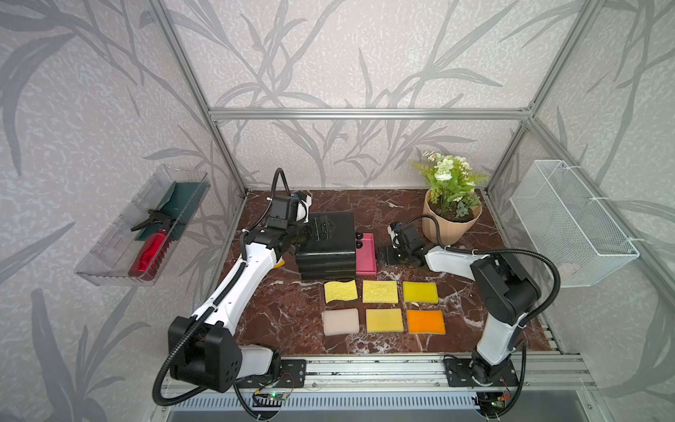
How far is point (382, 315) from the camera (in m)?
0.843
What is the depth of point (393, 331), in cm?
82.3
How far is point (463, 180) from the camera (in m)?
0.850
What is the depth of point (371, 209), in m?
1.154
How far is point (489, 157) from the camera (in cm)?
114.5
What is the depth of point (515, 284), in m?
0.515
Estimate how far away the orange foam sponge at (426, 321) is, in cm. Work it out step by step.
Physical size ≈ 11.8 cm
Endpoints: (407, 321), (444, 321)
Size in the image = 444 - 407 = 37 px
Focal length ≈ 260 px
Distance = focal length * physical size / size in the image = 260 * 11.8 / 37 = 82.9 cm
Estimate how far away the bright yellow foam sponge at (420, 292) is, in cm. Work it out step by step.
Physical size ≈ 12.1 cm
Endpoints: (402, 292), (437, 292)
Size in the image = 437 - 402 = 35 px
Distance = focal length * physical size / size in the image = 260 * 12.1 / 35 = 89.9 cm
